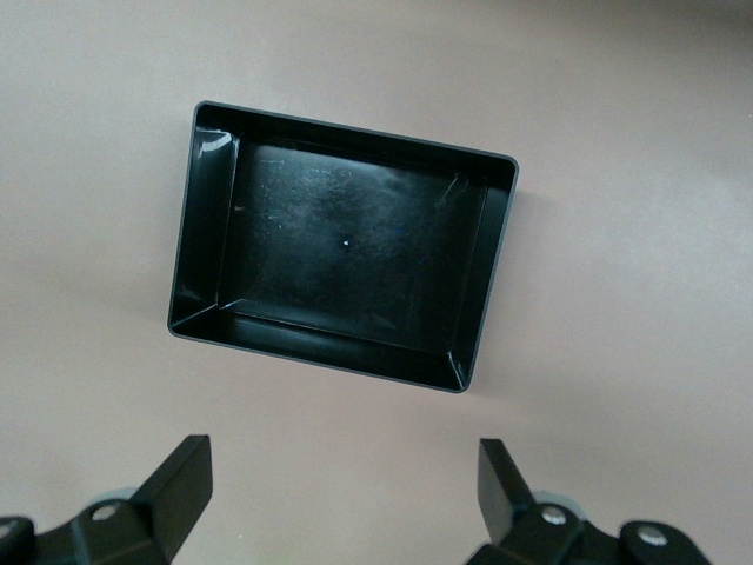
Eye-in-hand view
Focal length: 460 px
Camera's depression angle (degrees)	82
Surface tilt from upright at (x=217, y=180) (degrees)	4
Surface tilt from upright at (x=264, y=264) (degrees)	90
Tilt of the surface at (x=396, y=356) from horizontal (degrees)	87
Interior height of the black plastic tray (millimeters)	95
